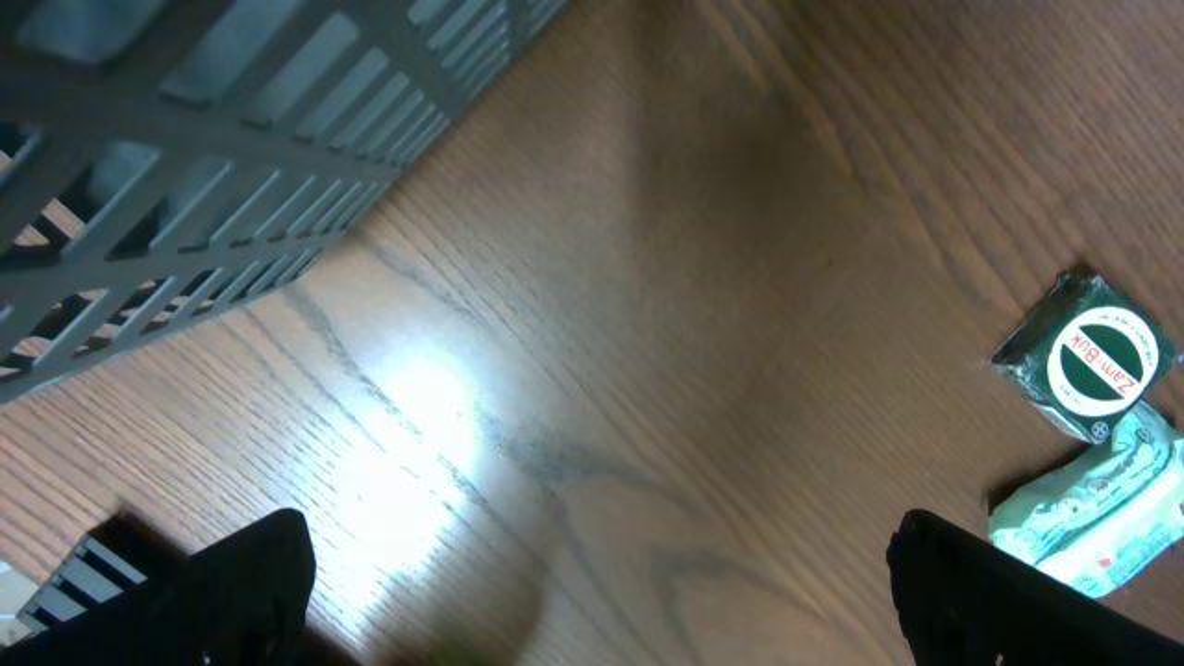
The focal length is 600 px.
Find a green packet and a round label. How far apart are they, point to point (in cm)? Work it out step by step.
Green packet: at (1086, 524), depth ≈ 30.4 cm
Round label: at (1103, 357), depth ≈ 29.8 cm
Gap across the image ≈ 8.5 cm
Depth gap = 30.4 - 29.8 = 0.6 cm
Straight-line distance = √(gap across the image² + depth gap²) = √(8.5² + 0.6²) = 8.5 cm
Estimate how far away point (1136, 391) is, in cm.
30.0
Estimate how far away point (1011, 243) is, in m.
0.312
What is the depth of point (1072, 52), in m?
0.298
